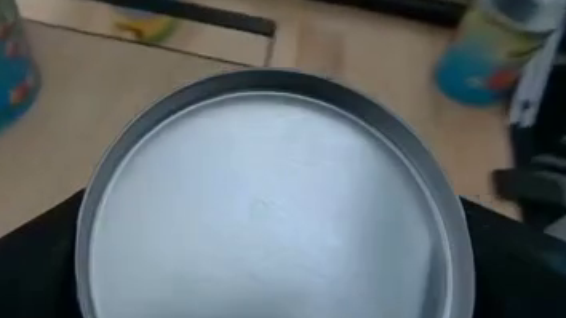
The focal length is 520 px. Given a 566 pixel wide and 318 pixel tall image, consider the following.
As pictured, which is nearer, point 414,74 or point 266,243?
point 266,243

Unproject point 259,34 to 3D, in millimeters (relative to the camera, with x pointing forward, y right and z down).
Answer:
(500, -23, -122)

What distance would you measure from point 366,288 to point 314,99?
0.129 ft

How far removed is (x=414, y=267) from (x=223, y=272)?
0.035m

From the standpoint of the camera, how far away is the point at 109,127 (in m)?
0.243

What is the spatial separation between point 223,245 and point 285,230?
1.2cm

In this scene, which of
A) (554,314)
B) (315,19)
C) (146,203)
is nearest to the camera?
(554,314)

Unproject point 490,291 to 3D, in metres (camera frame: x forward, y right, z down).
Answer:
(0.089, 0.033, 0.021)

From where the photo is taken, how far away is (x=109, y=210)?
94 millimetres

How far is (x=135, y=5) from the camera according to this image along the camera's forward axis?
0.485m

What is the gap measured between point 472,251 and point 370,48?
1.449 ft

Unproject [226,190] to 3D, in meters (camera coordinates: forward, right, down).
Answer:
(0.101, -0.011, 0.006)

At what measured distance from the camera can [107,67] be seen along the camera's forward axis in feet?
0.858

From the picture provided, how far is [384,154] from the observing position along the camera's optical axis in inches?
4.26

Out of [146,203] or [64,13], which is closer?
[146,203]

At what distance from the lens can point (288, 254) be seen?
0.097m

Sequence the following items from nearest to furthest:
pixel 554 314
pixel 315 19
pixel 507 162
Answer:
pixel 554 314 < pixel 507 162 < pixel 315 19

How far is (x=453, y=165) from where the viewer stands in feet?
1.492

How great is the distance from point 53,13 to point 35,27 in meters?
0.228

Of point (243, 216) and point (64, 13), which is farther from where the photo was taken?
point (64, 13)

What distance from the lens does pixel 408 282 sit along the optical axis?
9.7 cm

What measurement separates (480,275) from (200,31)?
1.434 ft

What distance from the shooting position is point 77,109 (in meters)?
0.244
